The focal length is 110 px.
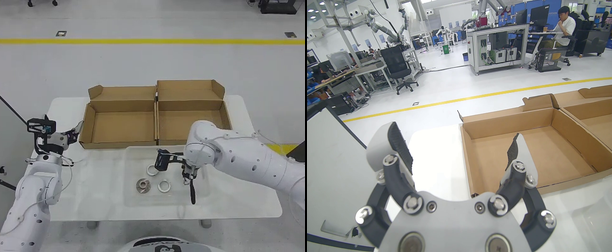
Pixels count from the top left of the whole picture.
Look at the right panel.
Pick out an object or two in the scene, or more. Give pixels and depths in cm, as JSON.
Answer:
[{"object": "cardboard box", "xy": [512, 122], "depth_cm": 38.6}]

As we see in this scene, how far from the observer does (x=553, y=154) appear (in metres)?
0.307

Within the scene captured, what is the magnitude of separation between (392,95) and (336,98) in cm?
121.8

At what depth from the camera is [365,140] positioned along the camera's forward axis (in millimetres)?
1711

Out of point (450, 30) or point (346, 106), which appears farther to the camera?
point (450, 30)

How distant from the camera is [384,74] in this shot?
2.951 meters

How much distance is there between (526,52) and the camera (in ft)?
9.637

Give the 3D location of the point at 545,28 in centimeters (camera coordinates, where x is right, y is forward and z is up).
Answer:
(189.5, 218.4, 208.7)

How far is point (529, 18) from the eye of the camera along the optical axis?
2.446 meters

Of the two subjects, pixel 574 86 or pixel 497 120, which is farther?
pixel 574 86

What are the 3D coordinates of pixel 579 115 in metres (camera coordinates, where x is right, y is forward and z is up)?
(0.438, 0.369, 0.042)

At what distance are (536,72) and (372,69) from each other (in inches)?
162.22

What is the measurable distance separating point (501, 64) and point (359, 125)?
340.8 centimetres

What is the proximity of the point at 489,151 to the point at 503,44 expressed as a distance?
3664 mm

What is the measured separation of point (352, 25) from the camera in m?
2.917

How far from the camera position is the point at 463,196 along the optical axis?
28.1cm

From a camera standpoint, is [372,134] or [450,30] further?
[450,30]

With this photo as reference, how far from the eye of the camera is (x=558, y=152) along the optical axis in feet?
1.007
